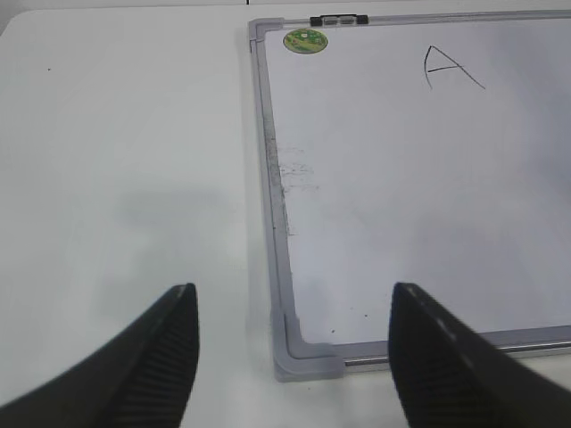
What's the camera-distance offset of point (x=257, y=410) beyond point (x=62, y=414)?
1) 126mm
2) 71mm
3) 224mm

3

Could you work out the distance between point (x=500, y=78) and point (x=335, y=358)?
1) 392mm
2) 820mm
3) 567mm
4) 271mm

1

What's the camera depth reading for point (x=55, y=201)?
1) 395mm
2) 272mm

1

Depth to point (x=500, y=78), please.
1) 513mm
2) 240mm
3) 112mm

1

